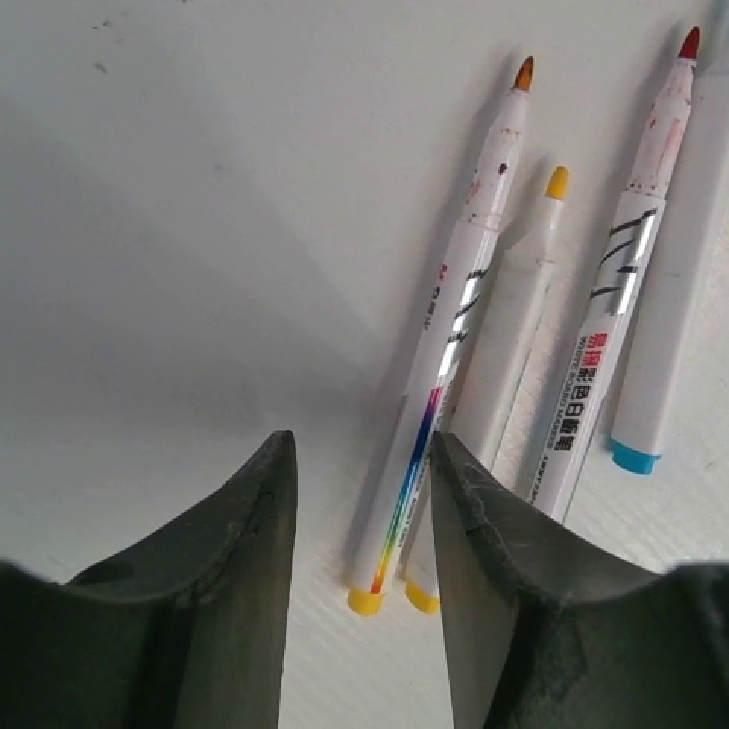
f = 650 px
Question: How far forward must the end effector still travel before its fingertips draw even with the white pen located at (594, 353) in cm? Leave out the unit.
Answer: 1.7

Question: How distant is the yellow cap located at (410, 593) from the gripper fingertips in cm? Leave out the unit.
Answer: 4.9

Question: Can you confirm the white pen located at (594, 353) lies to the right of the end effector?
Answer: Yes

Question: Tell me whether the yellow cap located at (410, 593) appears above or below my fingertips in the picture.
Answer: Below

